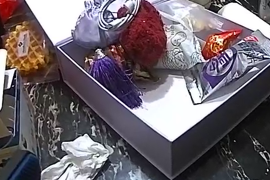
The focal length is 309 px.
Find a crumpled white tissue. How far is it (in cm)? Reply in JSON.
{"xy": [76, 165], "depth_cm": 29.2}
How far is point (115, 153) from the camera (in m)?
0.327
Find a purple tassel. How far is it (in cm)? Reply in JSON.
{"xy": [114, 75], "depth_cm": 37.9}
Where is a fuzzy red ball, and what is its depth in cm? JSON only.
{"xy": [142, 30], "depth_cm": 37.2}
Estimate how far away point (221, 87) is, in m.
0.408
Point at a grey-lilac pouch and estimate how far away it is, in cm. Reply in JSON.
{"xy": [89, 27], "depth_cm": 39.2}
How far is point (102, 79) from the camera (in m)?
0.376
